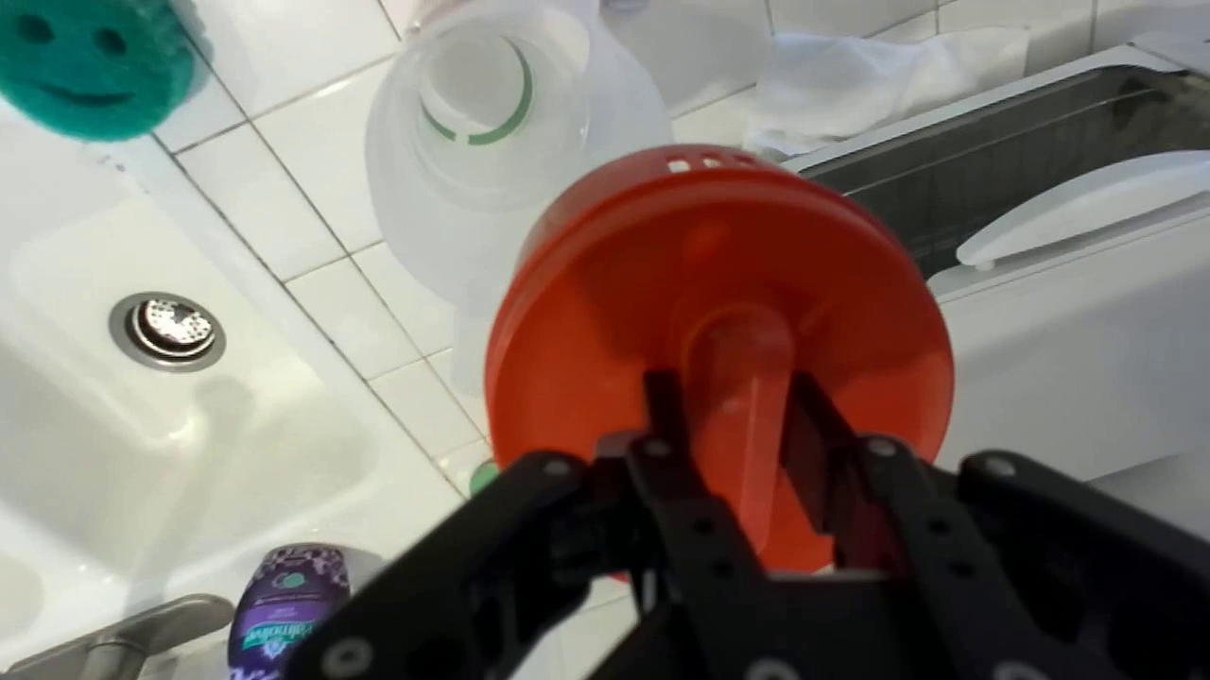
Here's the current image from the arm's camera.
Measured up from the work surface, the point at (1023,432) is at 20.4 centimetres.
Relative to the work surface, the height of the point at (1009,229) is 19.2 centimetres.
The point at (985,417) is 20.5 centimetres above the work surface.
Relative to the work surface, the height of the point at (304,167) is 0.0 centimetres.
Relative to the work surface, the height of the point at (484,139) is 5.4 centimetres.
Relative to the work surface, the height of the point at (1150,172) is 19.6 centimetres.
